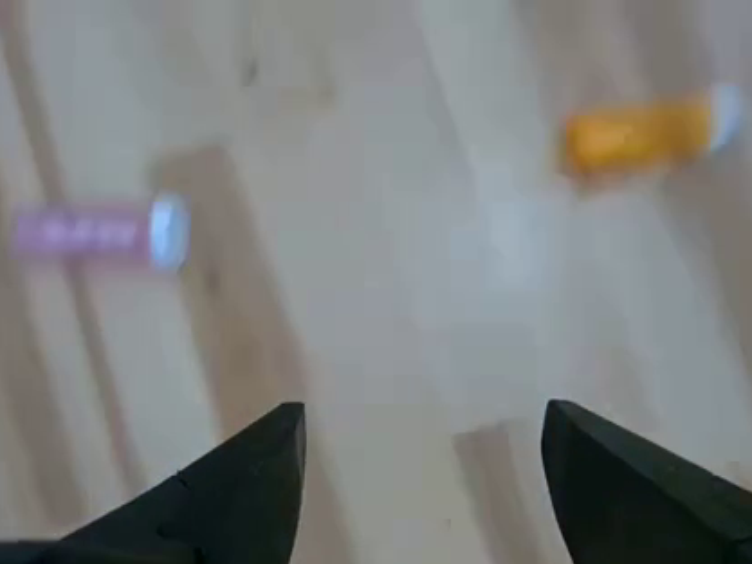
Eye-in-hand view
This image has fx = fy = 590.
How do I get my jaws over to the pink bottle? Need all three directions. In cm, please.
left 11.7 cm, then up 0.9 cm, then forward 13.1 cm
